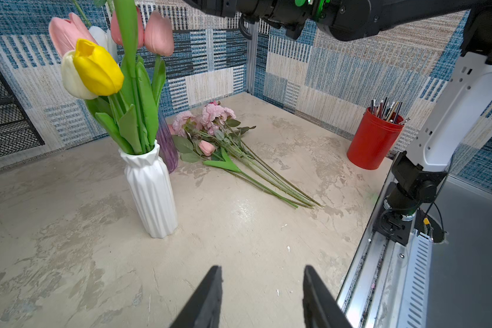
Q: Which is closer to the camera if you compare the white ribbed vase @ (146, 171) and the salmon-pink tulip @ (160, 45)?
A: salmon-pink tulip
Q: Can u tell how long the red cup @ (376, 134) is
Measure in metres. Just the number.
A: 0.151
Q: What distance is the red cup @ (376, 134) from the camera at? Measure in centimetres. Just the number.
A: 56.9
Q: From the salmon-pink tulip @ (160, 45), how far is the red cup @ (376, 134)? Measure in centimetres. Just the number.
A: 56.2
